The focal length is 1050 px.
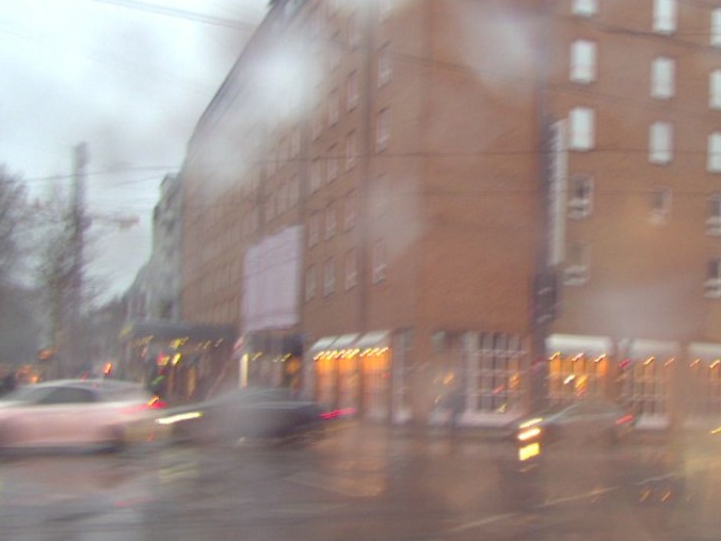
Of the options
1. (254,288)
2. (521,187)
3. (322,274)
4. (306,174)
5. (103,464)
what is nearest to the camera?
(103,464)

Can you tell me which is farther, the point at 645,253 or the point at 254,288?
the point at 254,288

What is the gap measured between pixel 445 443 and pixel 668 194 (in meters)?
15.1

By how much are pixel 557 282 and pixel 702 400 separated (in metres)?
11.3

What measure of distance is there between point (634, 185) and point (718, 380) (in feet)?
32.2

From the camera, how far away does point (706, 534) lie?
10.2 meters

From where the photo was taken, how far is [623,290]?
150ft

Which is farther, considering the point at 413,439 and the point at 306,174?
the point at 306,174

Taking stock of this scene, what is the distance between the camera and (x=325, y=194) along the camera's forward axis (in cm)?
5491

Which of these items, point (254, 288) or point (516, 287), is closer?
point (516, 287)

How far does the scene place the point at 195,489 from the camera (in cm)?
1280

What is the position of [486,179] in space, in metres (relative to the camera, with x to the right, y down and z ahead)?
(5.22, -3.52, 43.32)

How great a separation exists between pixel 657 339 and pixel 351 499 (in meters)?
36.4

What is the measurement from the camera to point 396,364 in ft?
144

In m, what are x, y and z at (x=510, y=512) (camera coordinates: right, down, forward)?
(1.66, 2.55, 11.31)

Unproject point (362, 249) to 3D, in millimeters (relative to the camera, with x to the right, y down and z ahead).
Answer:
(136, -876, 48147)

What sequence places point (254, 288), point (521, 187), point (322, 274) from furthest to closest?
1. point (322, 274)
2. point (254, 288)
3. point (521, 187)

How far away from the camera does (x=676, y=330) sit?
46965 millimetres

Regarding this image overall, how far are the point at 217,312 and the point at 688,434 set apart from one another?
39839 mm

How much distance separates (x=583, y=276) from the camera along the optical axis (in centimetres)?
4495

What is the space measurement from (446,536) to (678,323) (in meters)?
39.9

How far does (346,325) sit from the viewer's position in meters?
48.8

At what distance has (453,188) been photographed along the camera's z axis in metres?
42.5
